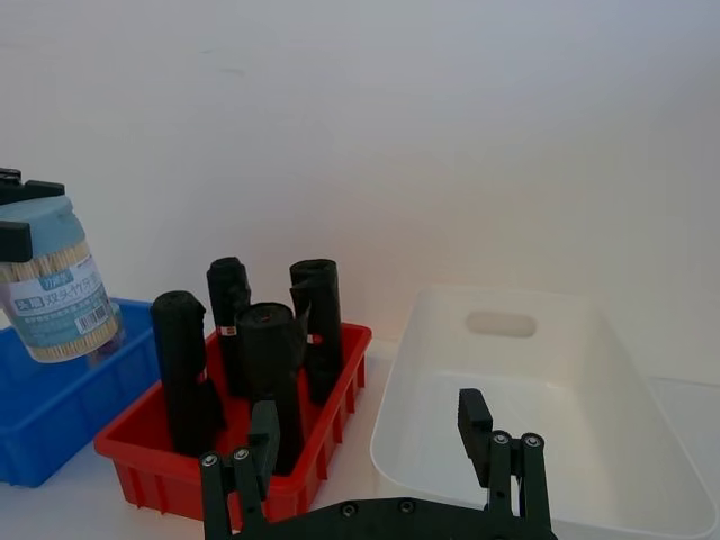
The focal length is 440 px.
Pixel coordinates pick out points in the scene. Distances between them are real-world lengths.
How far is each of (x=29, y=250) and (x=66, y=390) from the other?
0.855ft

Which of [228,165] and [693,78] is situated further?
[228,165]

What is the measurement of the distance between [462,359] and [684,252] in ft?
0.870

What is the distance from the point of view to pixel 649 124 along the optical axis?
1.438 feet

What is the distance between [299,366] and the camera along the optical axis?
1.180 ft

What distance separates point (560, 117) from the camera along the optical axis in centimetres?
45.9

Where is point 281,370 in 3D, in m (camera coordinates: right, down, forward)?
(-0.059, 0.078, 0.345)

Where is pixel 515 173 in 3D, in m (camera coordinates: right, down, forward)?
(0.175, -0.108, 0.492)

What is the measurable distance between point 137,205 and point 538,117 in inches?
21.87

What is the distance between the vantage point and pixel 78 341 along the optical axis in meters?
0.243

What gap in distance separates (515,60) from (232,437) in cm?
48.2

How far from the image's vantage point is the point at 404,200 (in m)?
0.541

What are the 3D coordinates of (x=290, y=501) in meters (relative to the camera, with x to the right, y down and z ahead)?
(-0.049, 0.169, 0.322)

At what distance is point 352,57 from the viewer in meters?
0.496

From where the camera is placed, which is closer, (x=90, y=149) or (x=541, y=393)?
(x=541, y=393)

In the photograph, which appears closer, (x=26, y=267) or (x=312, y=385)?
(x=26, y=267)

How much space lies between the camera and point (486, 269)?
1.786 ft

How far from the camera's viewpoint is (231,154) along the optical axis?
22.92 inches

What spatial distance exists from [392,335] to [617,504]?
0.327 metres

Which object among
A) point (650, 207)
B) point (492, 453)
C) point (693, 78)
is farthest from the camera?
point (650, 207)

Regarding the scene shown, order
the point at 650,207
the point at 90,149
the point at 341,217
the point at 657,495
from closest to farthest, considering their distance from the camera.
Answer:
the point at 657,495, the point at 650,207, the point at 341,217, the point at 90,149

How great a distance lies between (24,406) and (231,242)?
12.16 inches

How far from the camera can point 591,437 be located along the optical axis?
0.421 m
